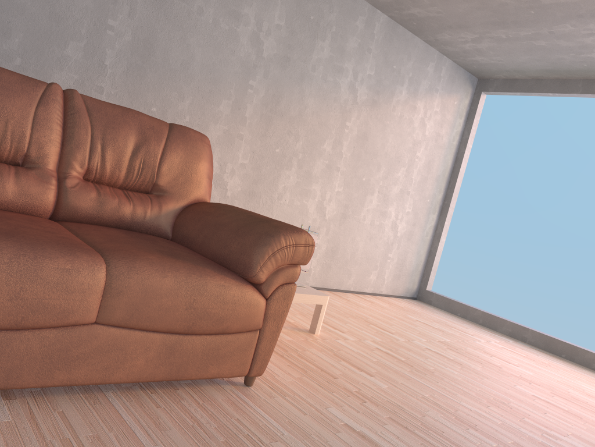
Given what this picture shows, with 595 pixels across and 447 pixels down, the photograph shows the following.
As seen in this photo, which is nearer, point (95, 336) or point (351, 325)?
point (95, 336)

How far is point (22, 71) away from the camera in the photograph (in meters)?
2.81

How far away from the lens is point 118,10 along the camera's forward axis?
306cm

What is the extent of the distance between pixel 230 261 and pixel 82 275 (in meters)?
0.62

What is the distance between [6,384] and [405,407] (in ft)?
5.18

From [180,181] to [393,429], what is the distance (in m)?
1.41

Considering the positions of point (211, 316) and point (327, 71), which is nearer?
point (211, 316)

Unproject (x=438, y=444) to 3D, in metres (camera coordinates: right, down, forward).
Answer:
(0.54, 0.84, 1.97)

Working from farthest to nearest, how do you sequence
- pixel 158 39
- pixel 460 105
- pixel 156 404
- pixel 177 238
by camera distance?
pixel 460 105
pixel 158 39
pixel 177 238
pixel 156 404

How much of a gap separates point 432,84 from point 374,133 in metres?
0.91

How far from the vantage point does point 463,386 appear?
2815 millimetres

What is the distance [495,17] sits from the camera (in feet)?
12.9

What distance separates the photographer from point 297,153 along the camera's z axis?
4157mm

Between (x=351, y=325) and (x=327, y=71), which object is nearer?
(x=351, y=325)

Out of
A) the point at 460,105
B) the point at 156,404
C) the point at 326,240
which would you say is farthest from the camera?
the point at 460,105

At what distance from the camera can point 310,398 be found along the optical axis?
207 centimetres

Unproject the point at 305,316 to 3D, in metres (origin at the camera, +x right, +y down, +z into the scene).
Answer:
(0.05, 0.63, 3.48)

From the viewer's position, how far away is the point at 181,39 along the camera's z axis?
3.34 m

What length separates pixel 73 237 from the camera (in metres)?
1.71

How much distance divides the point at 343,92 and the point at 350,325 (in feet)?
6.45

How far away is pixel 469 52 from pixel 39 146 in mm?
4055

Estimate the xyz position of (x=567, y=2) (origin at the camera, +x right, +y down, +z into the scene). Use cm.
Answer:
(179, -147, 342)

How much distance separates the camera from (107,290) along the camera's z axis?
1.55 meters
